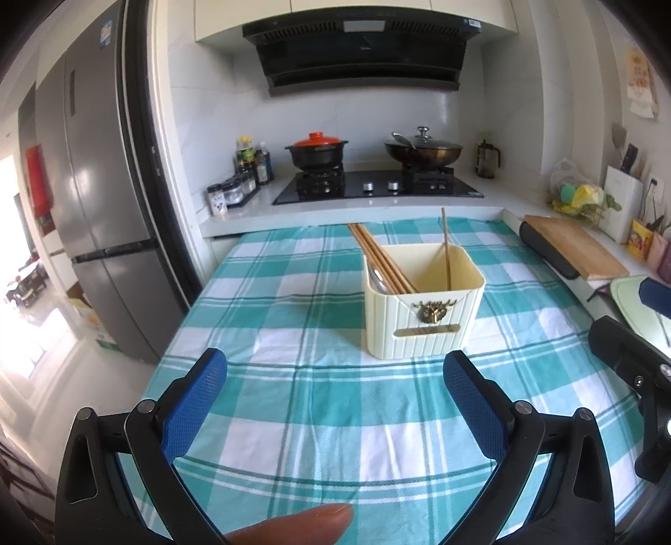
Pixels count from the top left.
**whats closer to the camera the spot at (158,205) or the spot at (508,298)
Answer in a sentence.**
It looks like the spot at (508,298) is nearer.

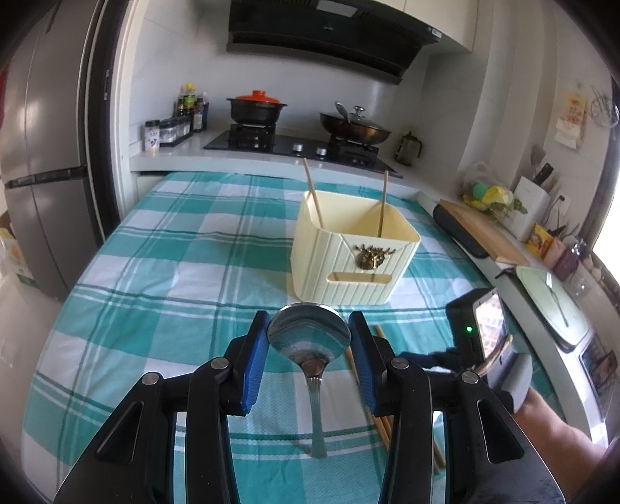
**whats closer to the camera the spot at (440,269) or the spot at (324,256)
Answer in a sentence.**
It looks like the spot at (324,256) is nearer.

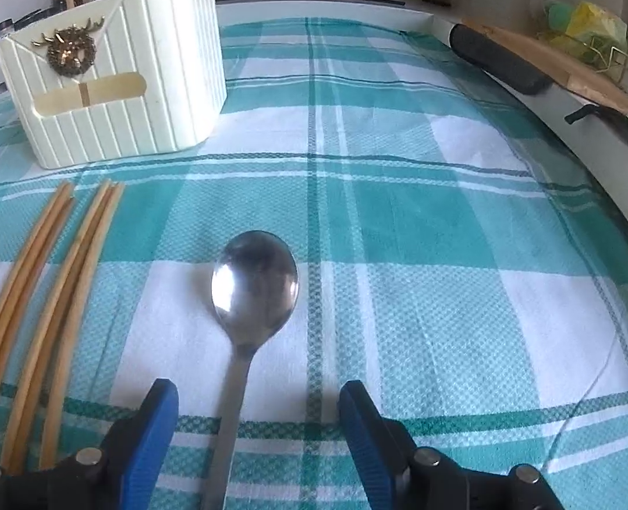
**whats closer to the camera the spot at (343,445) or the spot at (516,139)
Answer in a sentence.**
It looks like the spot at (343,445) is nearer.

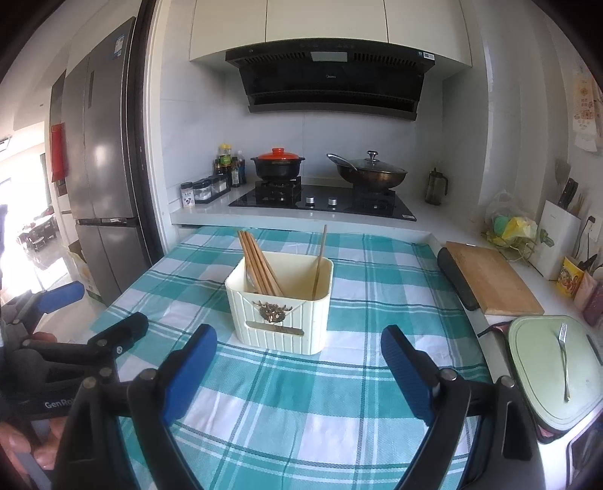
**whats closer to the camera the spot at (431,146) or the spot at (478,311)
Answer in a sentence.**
It looks like the spot at (478,311) is nearer.

